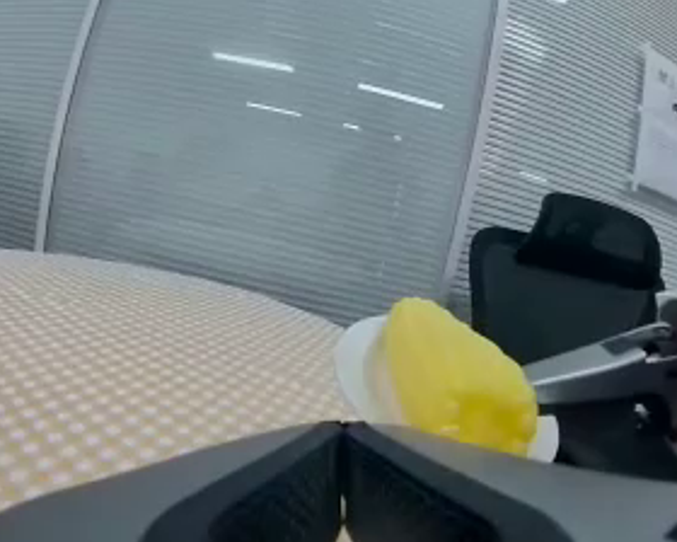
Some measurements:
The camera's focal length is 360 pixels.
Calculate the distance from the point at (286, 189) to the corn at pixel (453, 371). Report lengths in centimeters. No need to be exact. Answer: 77 cm
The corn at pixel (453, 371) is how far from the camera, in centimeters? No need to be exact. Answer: 13 cm
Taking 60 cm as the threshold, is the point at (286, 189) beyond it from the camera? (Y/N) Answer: Y
